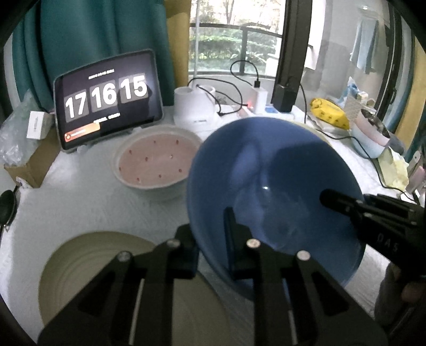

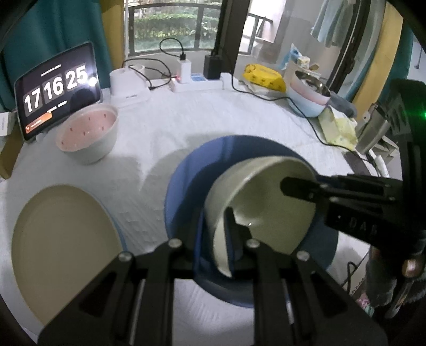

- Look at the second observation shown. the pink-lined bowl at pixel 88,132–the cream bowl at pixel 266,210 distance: 32 cm
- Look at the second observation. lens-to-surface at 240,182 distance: 11 cm
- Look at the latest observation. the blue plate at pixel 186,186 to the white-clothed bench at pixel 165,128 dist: 18 cm
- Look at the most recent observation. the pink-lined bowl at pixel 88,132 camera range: 24 cm
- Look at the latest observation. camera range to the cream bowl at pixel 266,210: 17 cm
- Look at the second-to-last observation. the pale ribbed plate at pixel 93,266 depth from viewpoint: 12 cm
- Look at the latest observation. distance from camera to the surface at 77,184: 19 cm
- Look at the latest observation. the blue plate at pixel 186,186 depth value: 15 cm
